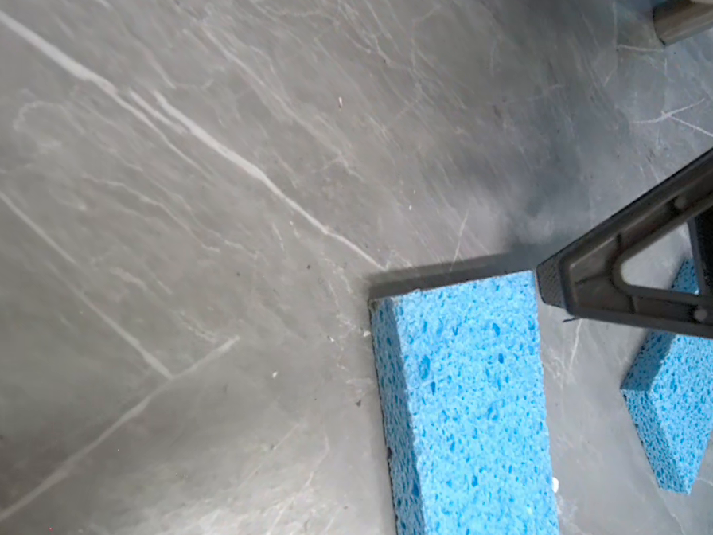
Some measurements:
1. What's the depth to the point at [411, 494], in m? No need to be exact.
The point at [411, 494] lies at roughly 0.17 m from the camera.
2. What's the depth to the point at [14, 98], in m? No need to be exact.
The point at [14, 98] lies at roughly 0.12 m from the camera.
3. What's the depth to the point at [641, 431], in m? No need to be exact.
The point at [641, 431] lies at roughly 0.28 m from the camera.
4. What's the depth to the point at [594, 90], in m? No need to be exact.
The point at [594, 90] lies at roughly 0.28 m from the camera.
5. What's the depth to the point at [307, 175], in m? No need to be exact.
The point at [307, 175] lies at roughly 0.17 m from the camera.
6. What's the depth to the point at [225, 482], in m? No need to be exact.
The point at [225, 482] lies at roughly 0.14 m from the camera.
